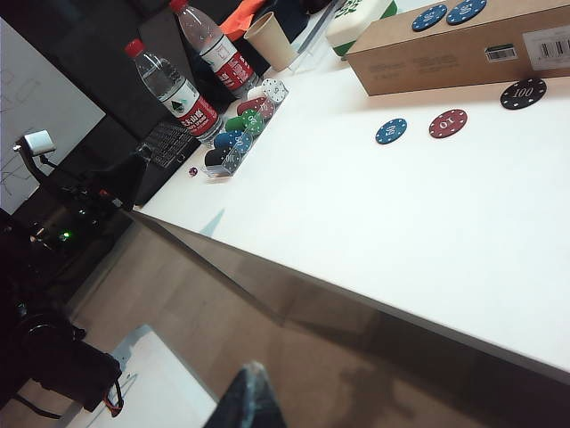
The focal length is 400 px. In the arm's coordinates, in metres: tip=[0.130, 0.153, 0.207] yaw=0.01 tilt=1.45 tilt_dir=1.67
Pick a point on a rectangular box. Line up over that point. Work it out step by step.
Rectangular box: pixel (517, 39)
Where the gripper would land: below the picture
Offset right in the picture: about 0.151 m
Offset up in the picture: about 0.329 m
Picture right, in the arm's axes = (cos(yaw), sin(yaw)) = (cos(0.01), sin(0.01)) = (1.000, 0.010)
Picture up, in the arm's axes = (-sin(yaw), cos(yaw)) = (-0.010, 1.000)
Move = offset right * picture right + offset up * picture up = 0.151 * (1.000, 0.010) + 0.329 * (-0.010, 1.000) = (0.148, 0.331) m
New position = tip + move = (0.130, 0.153) + (0.148, 0.331) = (0.278, 0.484) m
Length of the move = sqrt(0.148^2 + 0.331^2) = 0.363 m
Already lined up (within 0.02 m)? 0.363 >= 0.02, so no
